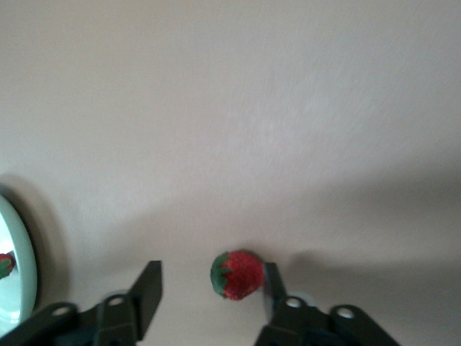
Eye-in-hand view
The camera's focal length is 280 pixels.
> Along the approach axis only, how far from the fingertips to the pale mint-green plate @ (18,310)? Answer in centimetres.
17.0
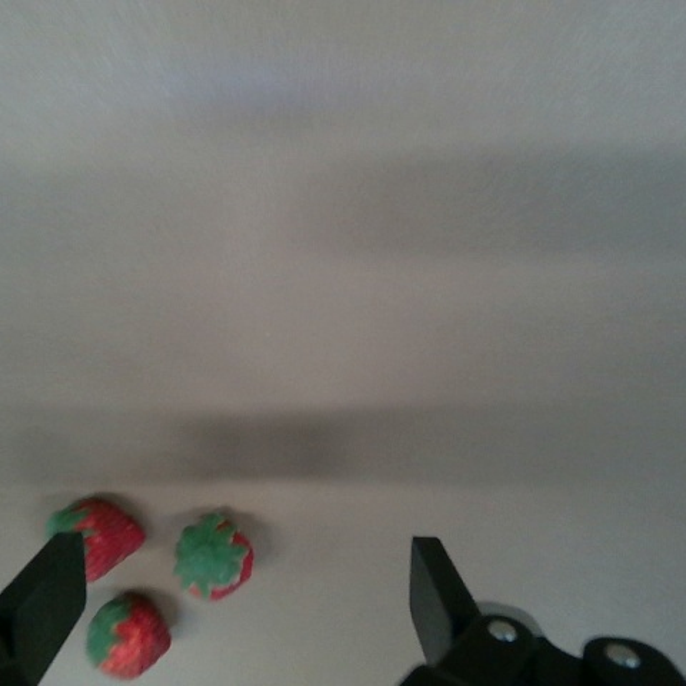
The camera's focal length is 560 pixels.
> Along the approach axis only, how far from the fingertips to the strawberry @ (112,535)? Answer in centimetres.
5.2
